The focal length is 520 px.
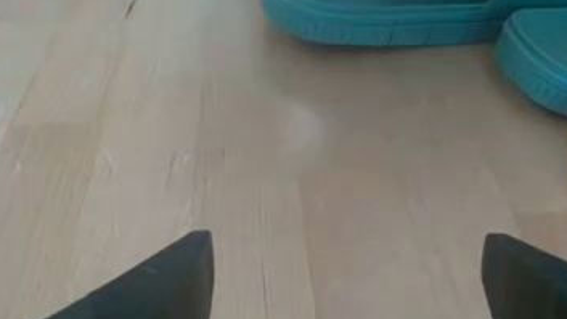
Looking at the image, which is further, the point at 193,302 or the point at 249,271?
the point at 249,271

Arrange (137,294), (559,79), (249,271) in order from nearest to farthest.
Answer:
(137,294) → (249,271) → (559,79)

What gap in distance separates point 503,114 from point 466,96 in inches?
0.90

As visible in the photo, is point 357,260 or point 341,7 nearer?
point 357,260

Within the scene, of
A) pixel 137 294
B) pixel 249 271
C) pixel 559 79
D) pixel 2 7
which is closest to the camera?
pixel 137 294

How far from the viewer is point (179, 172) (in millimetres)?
249

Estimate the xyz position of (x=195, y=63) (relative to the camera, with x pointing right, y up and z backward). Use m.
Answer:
(-0.052, 0.057, -0.314)

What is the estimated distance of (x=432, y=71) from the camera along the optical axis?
1.028 ft

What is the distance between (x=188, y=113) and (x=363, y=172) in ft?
0.33

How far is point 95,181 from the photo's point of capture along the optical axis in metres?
0.24

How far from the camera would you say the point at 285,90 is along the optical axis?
29.8 cm

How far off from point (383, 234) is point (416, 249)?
0.051 ft

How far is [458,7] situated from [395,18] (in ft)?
0.14

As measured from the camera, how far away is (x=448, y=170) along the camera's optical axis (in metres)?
0.25

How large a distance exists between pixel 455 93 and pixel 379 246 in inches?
4.86

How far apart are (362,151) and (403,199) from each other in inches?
1.43

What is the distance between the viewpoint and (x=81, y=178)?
24.3 centimetres

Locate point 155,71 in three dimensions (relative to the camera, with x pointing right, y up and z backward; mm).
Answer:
(-74, 51, -307)

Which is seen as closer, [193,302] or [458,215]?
[193,302]

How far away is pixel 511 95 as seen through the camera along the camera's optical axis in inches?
11.64

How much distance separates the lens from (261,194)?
23.9 cm

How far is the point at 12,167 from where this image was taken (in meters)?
0.25

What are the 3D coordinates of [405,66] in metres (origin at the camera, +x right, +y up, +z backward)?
(0.075, 0.057, -0.317)
